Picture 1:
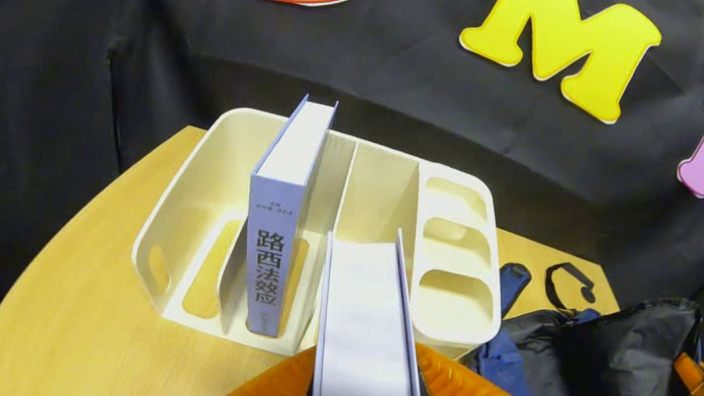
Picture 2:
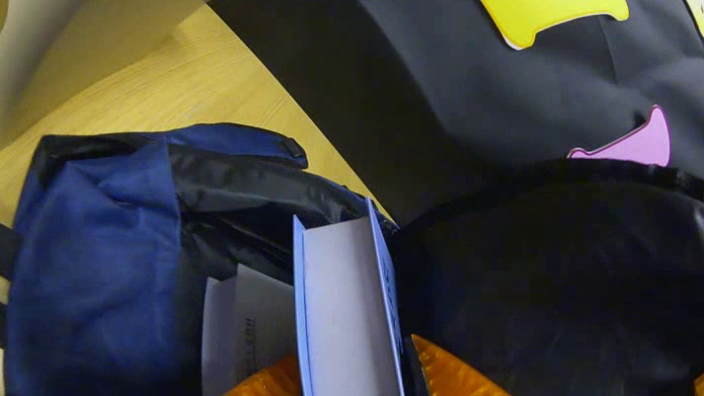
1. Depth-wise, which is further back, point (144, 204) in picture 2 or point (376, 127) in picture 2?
Point (376, 127) in picture 2 is the more distant one.
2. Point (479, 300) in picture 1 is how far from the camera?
Looks like 28 cm.
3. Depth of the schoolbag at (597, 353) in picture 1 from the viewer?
Estimated at 28 cm.
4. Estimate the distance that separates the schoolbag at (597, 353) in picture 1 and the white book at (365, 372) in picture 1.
Roughly 42 cm.
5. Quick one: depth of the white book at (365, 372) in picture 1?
10 cm or so.
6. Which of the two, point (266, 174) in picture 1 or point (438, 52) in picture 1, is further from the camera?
Point (438, 52) in picture 1 lies farther out.
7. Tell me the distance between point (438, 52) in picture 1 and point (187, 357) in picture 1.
Best guess: 60 cm.
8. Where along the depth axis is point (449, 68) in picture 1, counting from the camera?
Around 47 cm.
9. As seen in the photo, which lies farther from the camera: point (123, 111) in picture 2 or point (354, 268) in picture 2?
That's point (123, 111) in picture 2.
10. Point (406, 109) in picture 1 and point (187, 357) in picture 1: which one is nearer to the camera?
Point (187, 357) in picture 1 is nearer.
